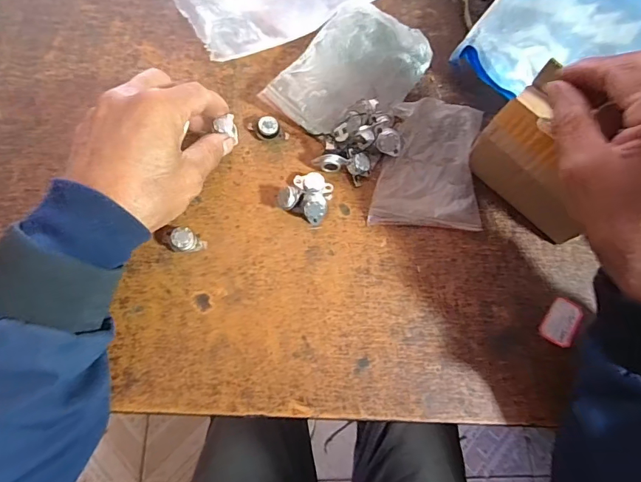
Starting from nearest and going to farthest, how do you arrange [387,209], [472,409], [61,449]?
[61,449], [472,409], [387,209]

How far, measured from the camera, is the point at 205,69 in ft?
1.25

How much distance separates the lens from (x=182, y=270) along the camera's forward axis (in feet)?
1.06

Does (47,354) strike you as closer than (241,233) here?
Yes

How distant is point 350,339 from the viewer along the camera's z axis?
0.31 m

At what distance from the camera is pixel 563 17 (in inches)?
15.21

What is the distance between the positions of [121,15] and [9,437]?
1.147ft

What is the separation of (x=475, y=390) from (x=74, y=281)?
10.59 inches

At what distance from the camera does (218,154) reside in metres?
0.33

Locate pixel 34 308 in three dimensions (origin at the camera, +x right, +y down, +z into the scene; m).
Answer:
(-0.154, 0.036, 0.234)

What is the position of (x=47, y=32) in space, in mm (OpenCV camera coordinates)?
(-239, -182, 379)

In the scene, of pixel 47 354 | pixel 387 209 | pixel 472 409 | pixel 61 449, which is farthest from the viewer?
pixel 387 209

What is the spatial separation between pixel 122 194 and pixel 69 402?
0.416ft

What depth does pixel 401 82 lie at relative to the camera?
1.198 feet

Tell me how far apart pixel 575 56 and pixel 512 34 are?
61 mm

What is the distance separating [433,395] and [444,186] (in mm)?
163

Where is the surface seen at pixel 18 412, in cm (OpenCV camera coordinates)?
(-16.1, 9.2, 23.1)

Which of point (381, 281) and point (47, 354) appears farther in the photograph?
point (381, 281)

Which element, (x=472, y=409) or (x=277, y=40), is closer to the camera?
(x=472, y=409)

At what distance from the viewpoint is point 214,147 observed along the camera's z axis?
12.86 inches

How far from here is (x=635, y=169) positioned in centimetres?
21.2

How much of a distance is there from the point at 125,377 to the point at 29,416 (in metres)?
0.06

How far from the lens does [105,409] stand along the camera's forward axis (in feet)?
0.93
